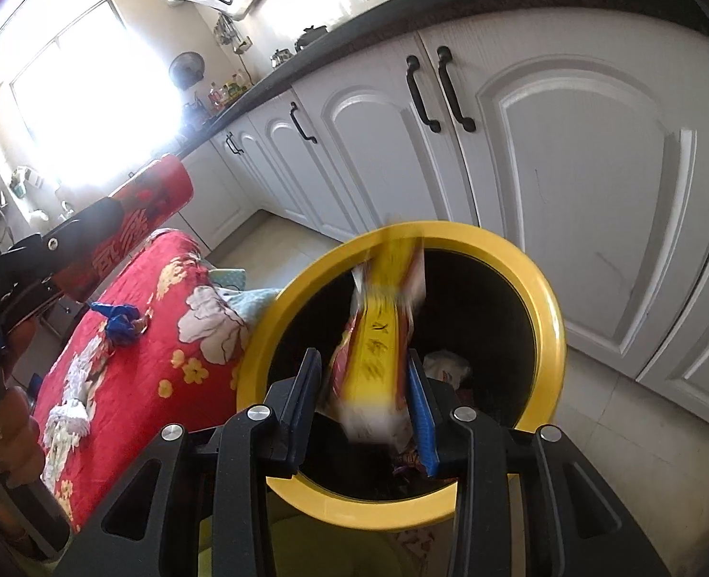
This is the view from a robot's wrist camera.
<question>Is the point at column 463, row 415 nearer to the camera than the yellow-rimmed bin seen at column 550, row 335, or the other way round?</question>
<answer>The point at column 463, row 415.</answer>
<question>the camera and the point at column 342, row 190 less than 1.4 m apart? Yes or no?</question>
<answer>Yes.</answer>
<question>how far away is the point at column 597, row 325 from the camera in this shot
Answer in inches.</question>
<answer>Roughly 15.2 in.</answer>
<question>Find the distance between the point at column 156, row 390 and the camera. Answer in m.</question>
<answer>Roughly 0.213 m.</answer>
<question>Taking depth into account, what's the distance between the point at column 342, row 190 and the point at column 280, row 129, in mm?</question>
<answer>Roughly 275 mm.</answer>
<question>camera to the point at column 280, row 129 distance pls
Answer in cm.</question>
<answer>Roughly 77.0 cm.</answer>
